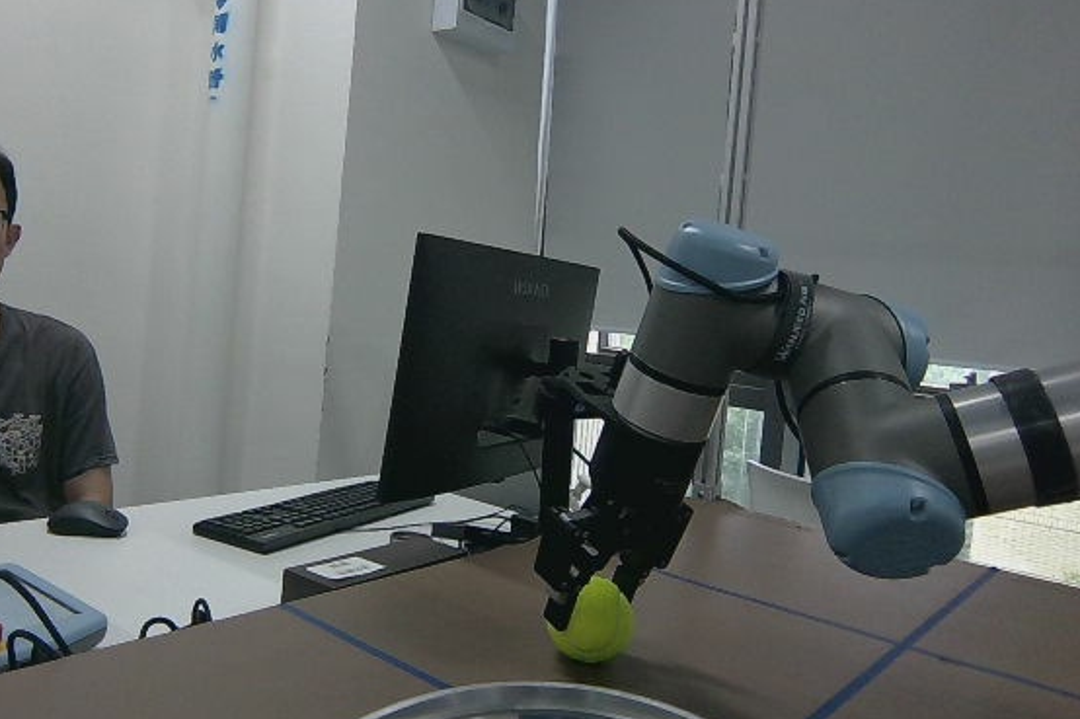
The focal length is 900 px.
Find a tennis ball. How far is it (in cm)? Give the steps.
Position in the image: (601, 628)
Edges: (567, 656), (624, 596)
Apparent size = √((624 - 567)² + (656 - 596)²) = 83 px
Real size ≈ 6.3 cm
Depth = focal length · real size / apparent size = 900 · 6.3 / 83 = 68.3 cm
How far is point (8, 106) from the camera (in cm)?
232.0
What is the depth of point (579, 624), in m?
0.696
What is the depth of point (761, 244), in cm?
61.5
